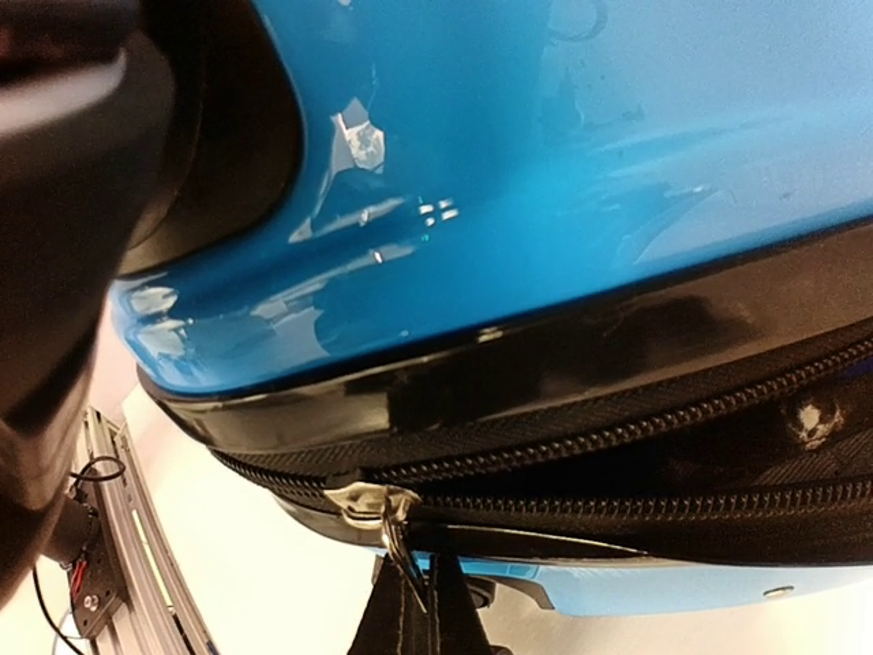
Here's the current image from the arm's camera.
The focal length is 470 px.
Exercise: find the lateral displacement from the fingertips to the blue shell at (x=544, y=164). (in cm) Answer: Right by 1.5 cm.
Relative to the claw's center line in the wrist camera, how far up or down is the silver slider at (x=358, y=504)? (in cm) Answer: Up by 2.1 cm.
Using the camera on my hand, how far up or down is the blue shell at (x=544, y=164) from where I point? (in cm) Answer: Up by 8.2 cm.
How far must I translate sideways so my jaws align with the silver slider at (x=358, y=504)? (in cm) Answer: Left by 1.2 cm.
